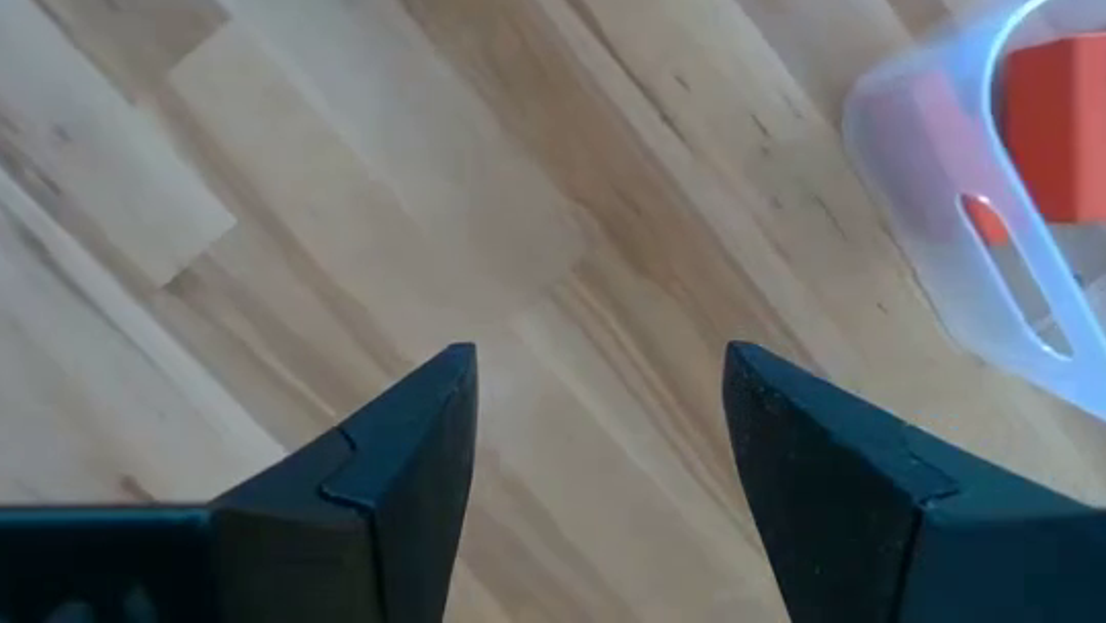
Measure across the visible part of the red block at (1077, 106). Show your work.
Physical size ≈ 6.0 cm
Edge pixels: (1077, 35), (1077, 220)
Apparent size = 220 - 35 = 185 px
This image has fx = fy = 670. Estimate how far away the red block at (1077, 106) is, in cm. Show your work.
Distance = focal length · physical size / apparent size = 670 · 6.0 / 185 = 21.7 cm
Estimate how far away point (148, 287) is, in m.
0.22
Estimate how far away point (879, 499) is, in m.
0.07
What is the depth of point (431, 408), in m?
0.08
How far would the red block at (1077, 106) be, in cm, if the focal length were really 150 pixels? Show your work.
Distance = focal length · physical size / apparent size = 150 · 6.0 / 185 = 4.9 cm
